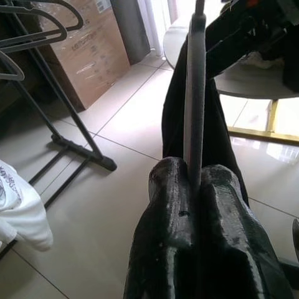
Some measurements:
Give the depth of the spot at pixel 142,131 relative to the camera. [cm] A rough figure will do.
106 cm.

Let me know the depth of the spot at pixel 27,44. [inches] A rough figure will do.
23 in.

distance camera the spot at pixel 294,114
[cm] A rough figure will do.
102 cm.

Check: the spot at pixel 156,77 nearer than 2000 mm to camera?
Yes.

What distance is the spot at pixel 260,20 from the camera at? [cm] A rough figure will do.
20 cm.

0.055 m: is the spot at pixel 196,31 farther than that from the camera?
Yes.

